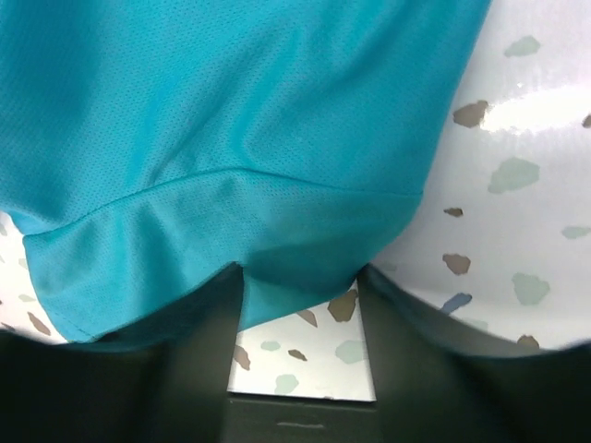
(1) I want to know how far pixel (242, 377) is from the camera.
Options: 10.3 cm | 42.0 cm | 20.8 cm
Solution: 20.8 cm
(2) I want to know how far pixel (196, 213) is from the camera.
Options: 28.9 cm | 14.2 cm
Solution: 14.2 cm
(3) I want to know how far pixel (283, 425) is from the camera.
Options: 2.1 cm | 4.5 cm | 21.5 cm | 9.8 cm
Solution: 21.5 cm
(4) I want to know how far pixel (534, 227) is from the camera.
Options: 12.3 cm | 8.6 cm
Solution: 12.3 cm
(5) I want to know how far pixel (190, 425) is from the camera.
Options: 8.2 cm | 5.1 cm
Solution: 8.2 cm
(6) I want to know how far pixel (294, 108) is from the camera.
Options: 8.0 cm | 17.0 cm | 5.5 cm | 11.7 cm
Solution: 11.7 cm
